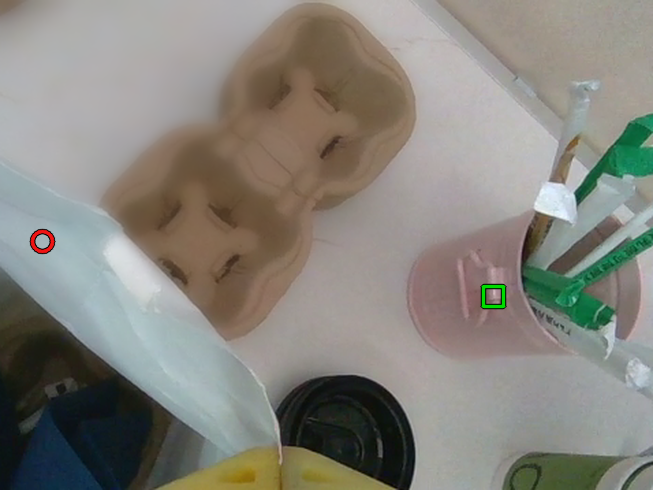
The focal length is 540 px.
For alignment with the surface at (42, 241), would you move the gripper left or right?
left
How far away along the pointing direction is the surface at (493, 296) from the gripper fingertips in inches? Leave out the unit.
7.9
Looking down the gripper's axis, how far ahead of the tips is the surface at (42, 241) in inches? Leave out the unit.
1.1
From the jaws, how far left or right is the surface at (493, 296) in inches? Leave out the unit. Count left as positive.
-4.9
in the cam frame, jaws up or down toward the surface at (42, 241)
up
